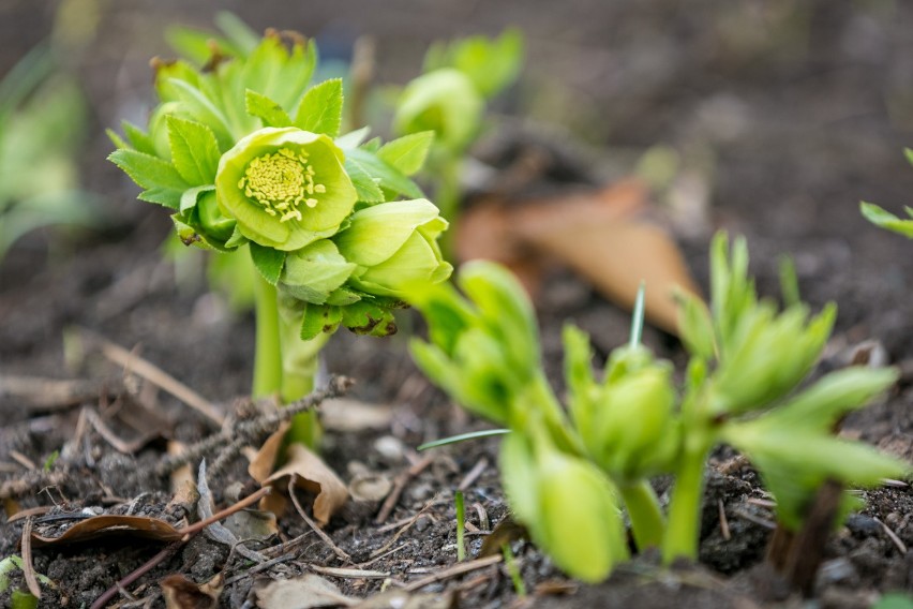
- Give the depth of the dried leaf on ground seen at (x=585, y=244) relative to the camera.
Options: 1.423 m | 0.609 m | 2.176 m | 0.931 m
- 0.609 m
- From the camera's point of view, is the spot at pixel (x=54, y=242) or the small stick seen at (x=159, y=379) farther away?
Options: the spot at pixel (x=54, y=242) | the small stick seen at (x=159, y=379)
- the spot at pixel (x=54, y=242)
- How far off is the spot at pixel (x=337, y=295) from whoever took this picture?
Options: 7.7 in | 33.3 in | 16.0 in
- 16.0 in
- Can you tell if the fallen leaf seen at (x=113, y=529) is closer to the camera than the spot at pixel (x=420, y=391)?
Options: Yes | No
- Yes
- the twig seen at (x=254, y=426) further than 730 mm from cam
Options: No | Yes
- No
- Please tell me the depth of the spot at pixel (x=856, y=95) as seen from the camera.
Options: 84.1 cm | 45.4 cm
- 84.1 cm
